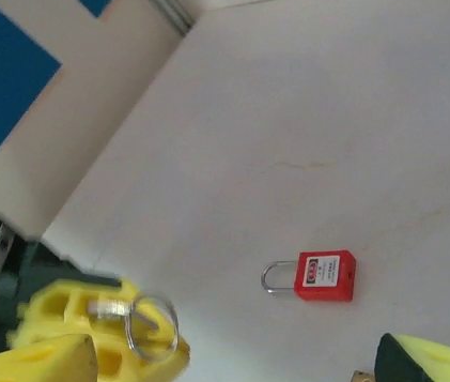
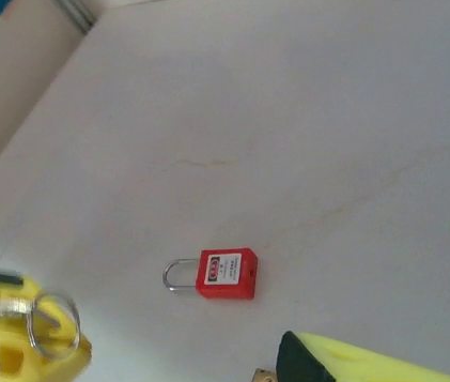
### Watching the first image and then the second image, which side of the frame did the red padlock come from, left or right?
right

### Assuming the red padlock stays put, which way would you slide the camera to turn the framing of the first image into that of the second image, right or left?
right

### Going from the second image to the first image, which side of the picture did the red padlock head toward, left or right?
right

